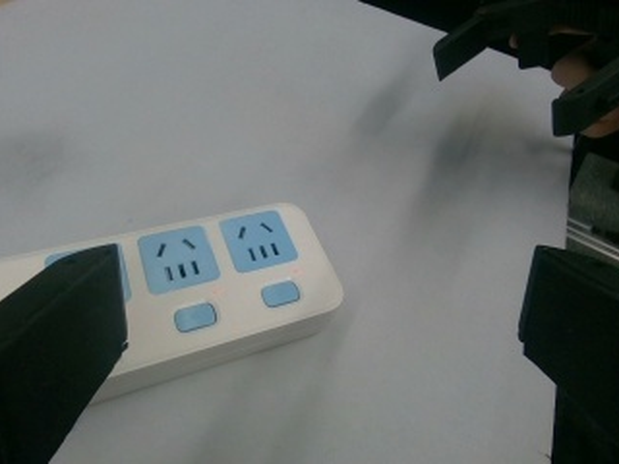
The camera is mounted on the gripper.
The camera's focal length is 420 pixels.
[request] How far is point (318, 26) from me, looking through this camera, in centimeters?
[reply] about 42.5 centimeters
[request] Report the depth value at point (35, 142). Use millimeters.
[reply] about 267 millimeters
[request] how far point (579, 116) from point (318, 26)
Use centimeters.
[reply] about 29.1 centimeters
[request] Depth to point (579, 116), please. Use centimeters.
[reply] about 20.9 centimeters
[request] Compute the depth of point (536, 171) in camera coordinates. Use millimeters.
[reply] about 351 millimeters
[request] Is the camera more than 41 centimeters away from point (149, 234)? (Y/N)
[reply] N
